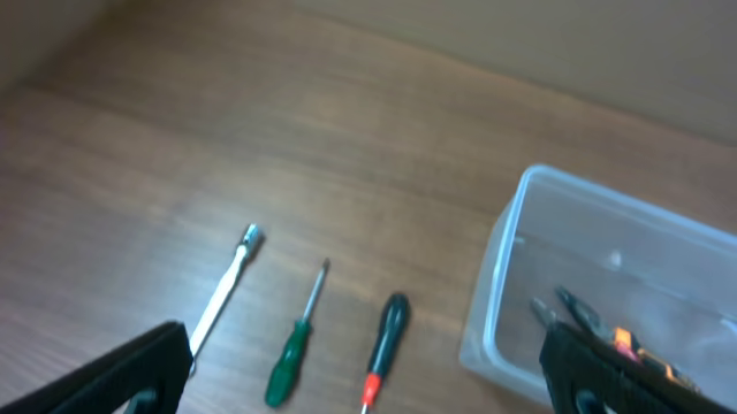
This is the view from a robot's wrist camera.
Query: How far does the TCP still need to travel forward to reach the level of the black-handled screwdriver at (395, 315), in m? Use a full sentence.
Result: Only counting the approach direction, the black-handled screwdriver at (395, 315) is forward of the fingertip plane by 0.190 m.
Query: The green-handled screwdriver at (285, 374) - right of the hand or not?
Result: no
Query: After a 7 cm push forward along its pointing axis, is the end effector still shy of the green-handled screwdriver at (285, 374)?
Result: yes
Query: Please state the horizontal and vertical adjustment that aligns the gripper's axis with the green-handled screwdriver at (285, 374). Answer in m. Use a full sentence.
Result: Move the gripper 0.069 m to the left and 0.188 m down.
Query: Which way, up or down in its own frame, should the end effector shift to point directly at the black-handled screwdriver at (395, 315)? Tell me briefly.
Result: Move down.
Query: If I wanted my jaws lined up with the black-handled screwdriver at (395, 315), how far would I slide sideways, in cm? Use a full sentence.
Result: The off-center distance of the black-handled screwdriver at (395, 315) from the gripper centerline is 2.4 cm to the right.
